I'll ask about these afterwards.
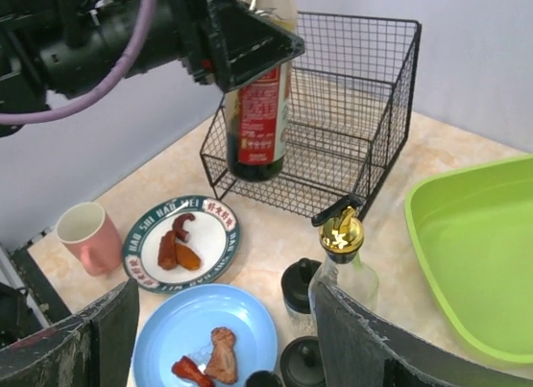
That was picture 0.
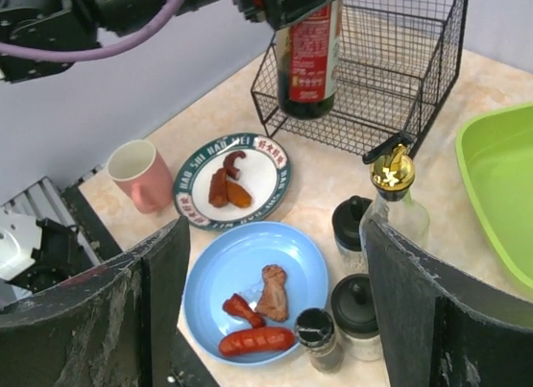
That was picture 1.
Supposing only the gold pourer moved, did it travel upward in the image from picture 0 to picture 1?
yes

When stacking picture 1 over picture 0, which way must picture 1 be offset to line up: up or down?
down

